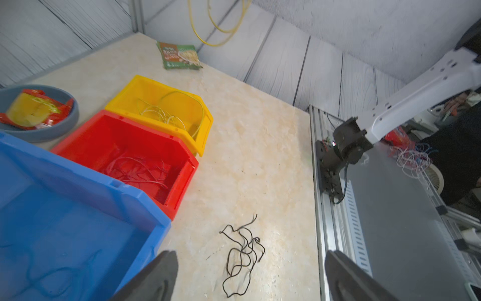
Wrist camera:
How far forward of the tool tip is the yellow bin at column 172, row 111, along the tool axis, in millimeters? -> Looks like 352 mm.
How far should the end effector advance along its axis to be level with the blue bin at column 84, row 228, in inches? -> 4.7 in or so.
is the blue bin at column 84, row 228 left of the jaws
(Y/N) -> Y
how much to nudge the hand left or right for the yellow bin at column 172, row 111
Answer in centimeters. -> It's 17.8 cm left.
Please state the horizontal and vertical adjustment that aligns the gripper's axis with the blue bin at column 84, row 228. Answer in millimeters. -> The gripper should go 244 mm left and 111 mm down.
